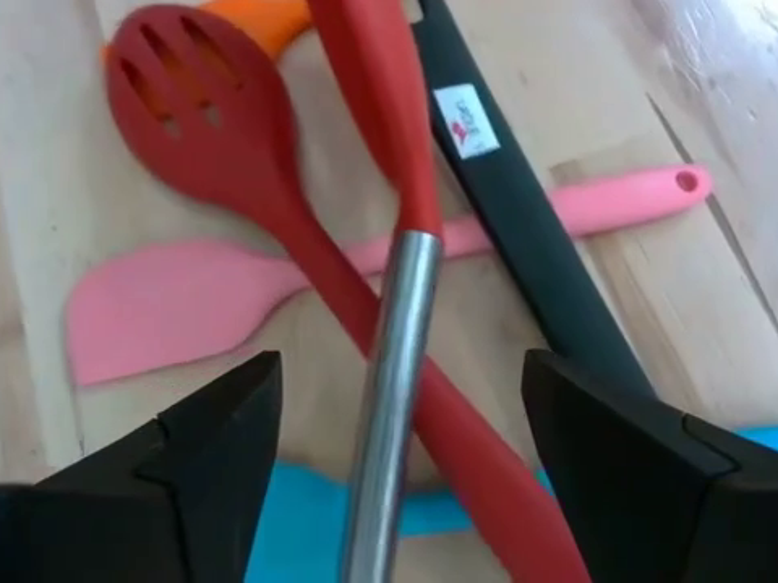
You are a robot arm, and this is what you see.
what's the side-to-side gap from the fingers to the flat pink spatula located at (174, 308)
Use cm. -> left by 7.0cm
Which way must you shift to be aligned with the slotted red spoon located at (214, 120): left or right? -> left
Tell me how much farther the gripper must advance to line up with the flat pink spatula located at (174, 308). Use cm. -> 5.4cm
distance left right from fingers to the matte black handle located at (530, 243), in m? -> right by 0.037m
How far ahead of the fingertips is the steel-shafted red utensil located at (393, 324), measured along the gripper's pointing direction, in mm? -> 18mm
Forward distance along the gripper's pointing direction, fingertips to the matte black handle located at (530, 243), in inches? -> 2.1in
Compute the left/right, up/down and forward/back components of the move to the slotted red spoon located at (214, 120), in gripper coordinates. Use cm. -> left by 5.9cm, up by 4.7cm and forward by 8.0cm
